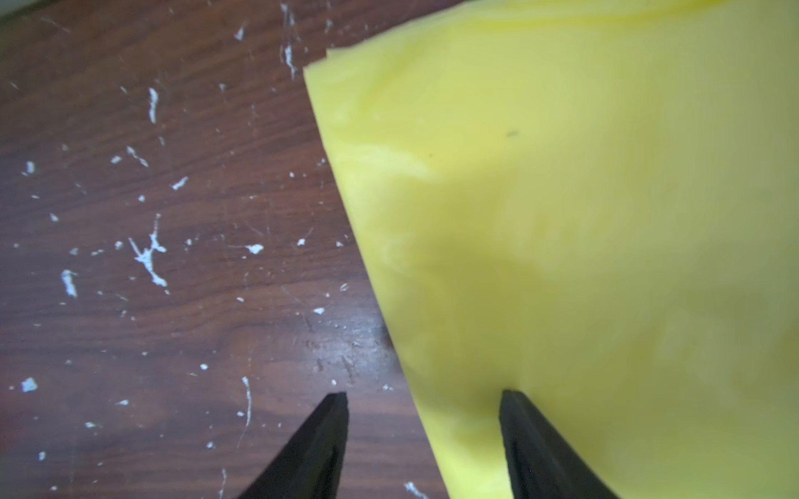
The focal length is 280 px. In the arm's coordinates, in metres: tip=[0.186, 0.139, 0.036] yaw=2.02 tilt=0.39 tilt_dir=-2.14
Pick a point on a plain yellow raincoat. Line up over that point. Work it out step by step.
Plain yellow raincoat: at (562, 216)
Spot straight below the gripper: (426, 393)
Error right in the picture: about 0.041 m
Error up in the picture: about 0.061 m
Picture right, in the arm's axes = (cos(yaw), sin(yaw)) = (cos(2.02), sin(2.02)) = (-0.434, 0.901)
Picture up, in the arm's axes = (-sin(yaw), cos(yaw)) = (-0.901, -0.434)
Move = error right * picture right + error up * picture up = 0.041 * (-0.434, 0.901) + 0.061 * (-0.901, -0.434) = (-0.073, 0.010) m
New position = tip + move = (0.186, 0.139) + (-0.073, 0.010) = (0.113, 0.149) m
Length of the move = sqrt((-0.073)^2 + 0.010^2) = 0.074 m
Already lined up (within 0.02 m)? 0.074 >= 0.02, so no
